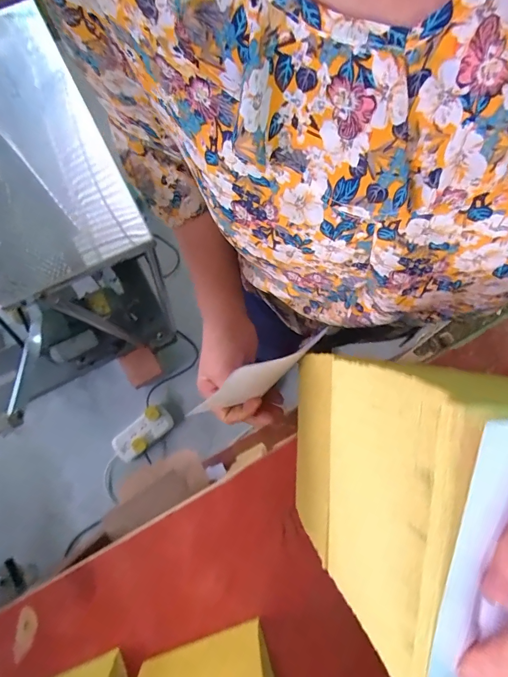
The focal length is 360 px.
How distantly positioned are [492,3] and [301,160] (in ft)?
0.30

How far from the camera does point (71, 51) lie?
271mm

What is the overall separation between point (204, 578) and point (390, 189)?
0.39 meters

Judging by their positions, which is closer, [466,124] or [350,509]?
[466,124]

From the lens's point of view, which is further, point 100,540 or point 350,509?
point 100,540

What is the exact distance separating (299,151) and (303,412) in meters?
0.26

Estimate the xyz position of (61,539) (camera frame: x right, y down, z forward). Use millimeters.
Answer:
(-634, 663, 1193)

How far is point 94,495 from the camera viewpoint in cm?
127.8

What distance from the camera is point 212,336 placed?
1.299 feet

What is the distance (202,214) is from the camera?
1.292 ft

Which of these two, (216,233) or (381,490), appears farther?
(216,233)

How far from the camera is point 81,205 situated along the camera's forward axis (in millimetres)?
2378

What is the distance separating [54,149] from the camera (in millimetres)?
2159

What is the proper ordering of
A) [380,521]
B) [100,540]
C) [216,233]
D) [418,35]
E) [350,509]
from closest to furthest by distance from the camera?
[418,35]
[380,521]
[350,509]
[216,233]
[100,540]

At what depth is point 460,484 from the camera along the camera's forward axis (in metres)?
0.16

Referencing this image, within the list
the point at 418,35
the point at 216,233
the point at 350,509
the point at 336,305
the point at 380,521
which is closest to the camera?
the point at 418,35

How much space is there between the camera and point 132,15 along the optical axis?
183mm

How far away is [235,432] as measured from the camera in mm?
1349

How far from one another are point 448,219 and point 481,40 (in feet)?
0.26

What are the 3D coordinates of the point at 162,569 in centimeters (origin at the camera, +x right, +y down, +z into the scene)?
(-9.2, 23.2, 36.4)

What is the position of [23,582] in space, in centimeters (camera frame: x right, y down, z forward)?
(-62.0, 65.5, 97.3)

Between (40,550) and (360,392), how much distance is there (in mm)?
1335

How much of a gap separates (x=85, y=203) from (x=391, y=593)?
2.72m
